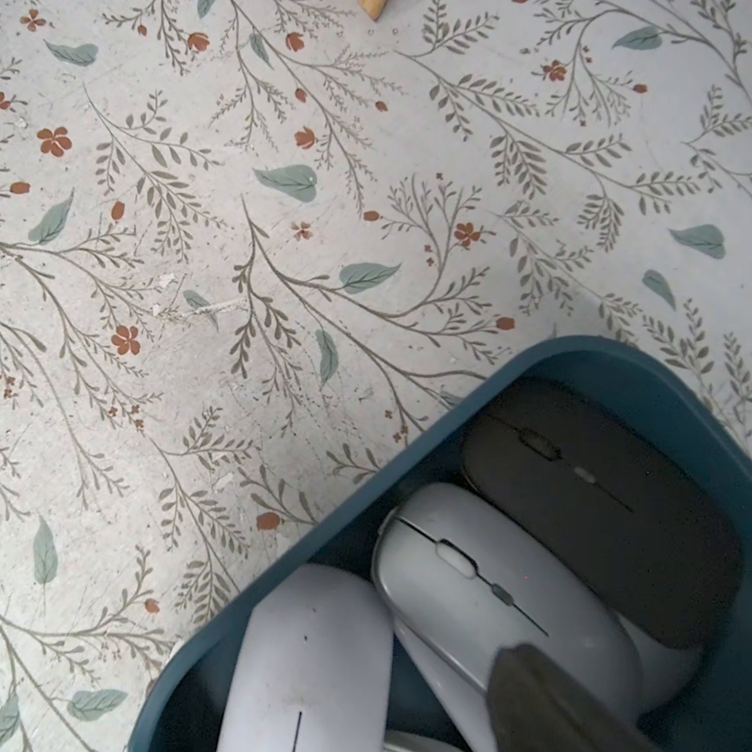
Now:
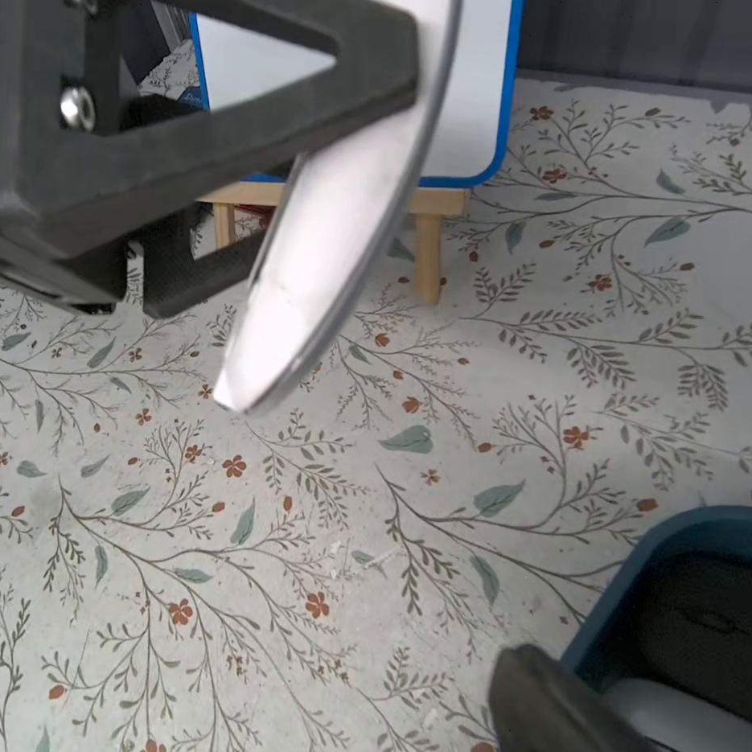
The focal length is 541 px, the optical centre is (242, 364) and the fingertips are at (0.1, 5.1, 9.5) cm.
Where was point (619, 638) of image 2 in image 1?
[448, 446]
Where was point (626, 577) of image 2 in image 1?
[487, 392]
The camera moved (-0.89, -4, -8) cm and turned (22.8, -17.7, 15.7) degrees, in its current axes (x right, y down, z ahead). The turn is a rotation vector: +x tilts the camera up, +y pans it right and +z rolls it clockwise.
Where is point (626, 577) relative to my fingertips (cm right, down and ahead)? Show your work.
Same point in image 1: (487, 392)
Lens distortion: small
Corrected for the turn = (487, 392) rotated by (-22.8, 17.7, -15.7) degrees = (801, 536)
Parallax in x = 801 - 626 = 175 px
Pixels from centre = 801 - 242 = 559 px
Depth = (focal length * move right - pixels from centre * move ahead) / parallax = (541 * (-0.89) - 559 * (-8)) / 175 = (-481.49 - (-4472)) / 175 = 3990.51 / 175 = 22.8 cm
Right of the camera ≈ 16.2 cm
Down from the camera ≈ 8.4 cm
Offset = (right, down, depth) - fingertips = (16.2, 8.4, 22.8) - (0.1, 5.1, 9.5) = (16.1, 3.3, 13.3) cm
Between the fingers? no
